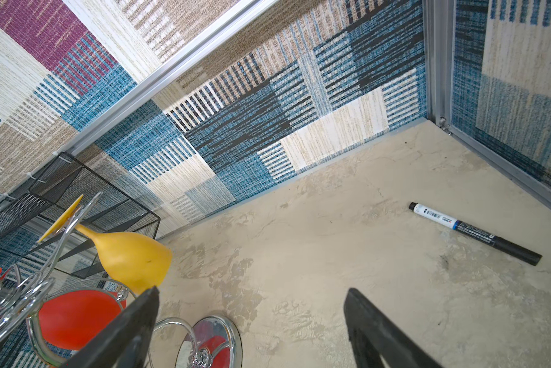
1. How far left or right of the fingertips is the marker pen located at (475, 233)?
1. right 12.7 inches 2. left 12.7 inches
1
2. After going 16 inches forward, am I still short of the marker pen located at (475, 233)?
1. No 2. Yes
1
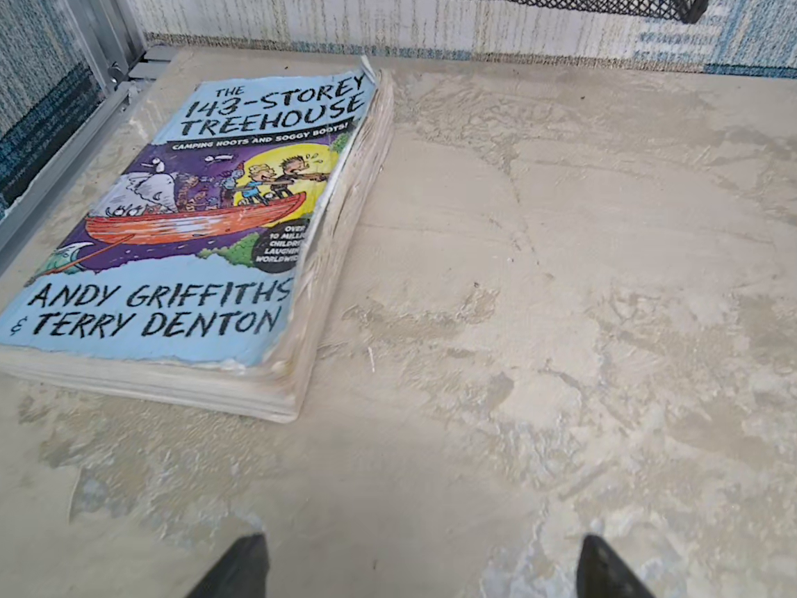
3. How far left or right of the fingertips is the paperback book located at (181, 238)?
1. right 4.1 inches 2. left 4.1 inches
2
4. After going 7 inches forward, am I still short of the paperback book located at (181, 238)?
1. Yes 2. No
2
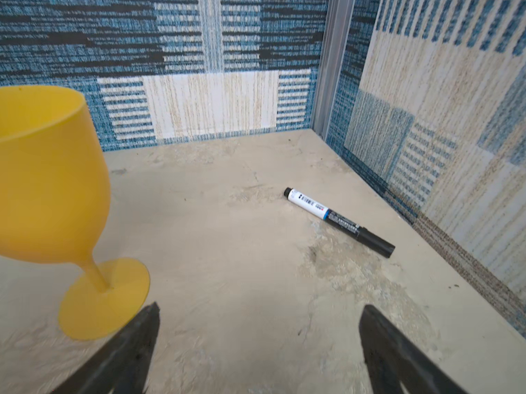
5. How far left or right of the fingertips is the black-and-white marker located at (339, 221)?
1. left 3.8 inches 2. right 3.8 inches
2
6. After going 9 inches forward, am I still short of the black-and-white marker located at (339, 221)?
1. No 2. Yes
1
